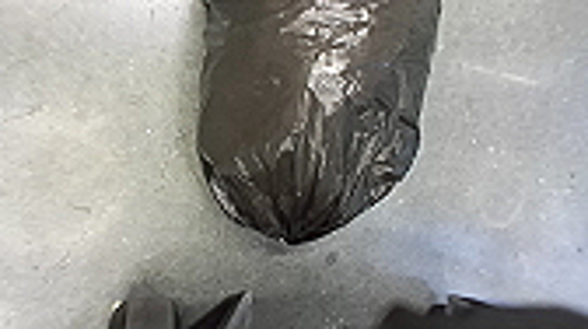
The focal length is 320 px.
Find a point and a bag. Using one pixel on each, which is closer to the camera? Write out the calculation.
Point: pixel (292, 229), depth ~ 36.0 cm
Bag: pixel (316, 124), depth ~ 27.6 cm
Compare the depths: 27.6 < 36.0
Answer: bag
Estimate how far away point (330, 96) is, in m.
0.273
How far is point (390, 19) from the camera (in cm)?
29.1
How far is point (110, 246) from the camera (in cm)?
41.7
